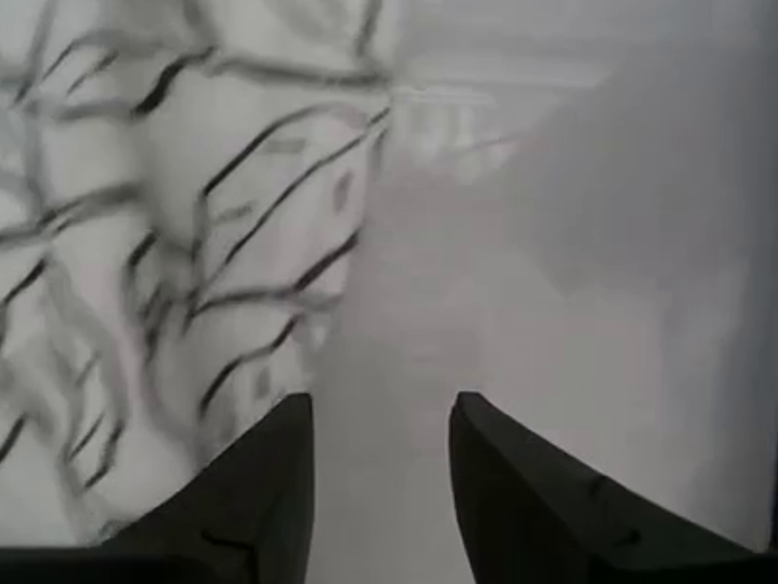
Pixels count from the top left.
Up or down, and how much, to bring the fingers in line with the leaf-print cloth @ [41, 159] in the wrist camera picture? Measure in centimetres. Reply in plain English.

Measured in the wrist cam image, the leaf-print cloth's vertical distance from the end effector's aim line is 4 centimeters up.

Looking at the image, does the leaf-print cloth sit to the right of the end effector? True or false?

false

How far forward until the jaws are level with the leaf-print cloth? Measure in centimetres. Reply in plain English.

The approach depth from the fingertips to the leaf-print cloth is about 4 centimeters.

